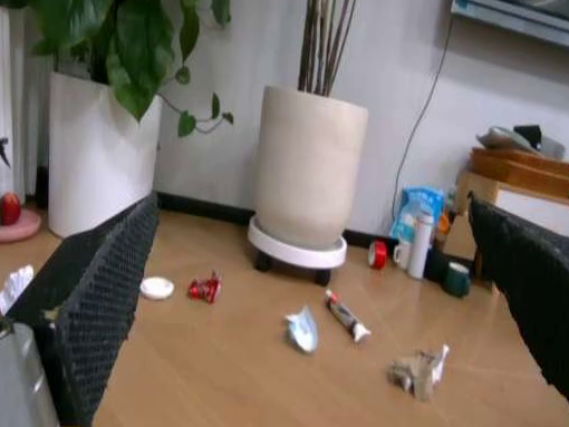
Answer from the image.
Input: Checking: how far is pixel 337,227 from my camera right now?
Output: 1295 mm
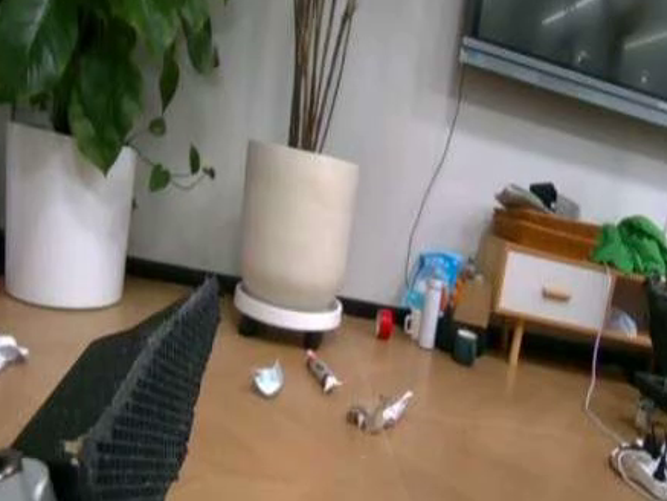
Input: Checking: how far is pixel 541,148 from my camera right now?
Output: 2173 mm
